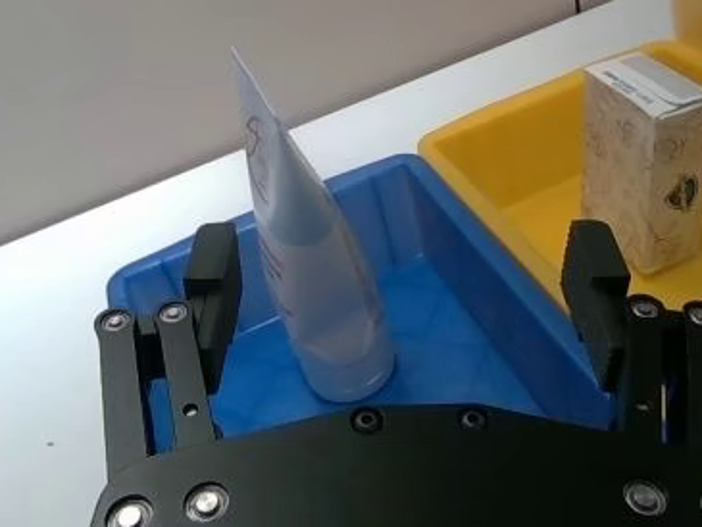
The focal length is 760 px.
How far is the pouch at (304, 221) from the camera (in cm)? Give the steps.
Physical size: about 3.1 cm
Opposite edges: (261, 240), (339, 208)
Size in pixels = sqrt((339 - 261)^2 + (240 - 208)^2) = 84 px
Distance from the camera = focal length * physical size / size in pixels = 760 * 3.1 / 84 = 28.0 cm
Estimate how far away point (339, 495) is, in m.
0.11
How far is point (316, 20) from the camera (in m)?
0.55
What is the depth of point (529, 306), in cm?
28.6
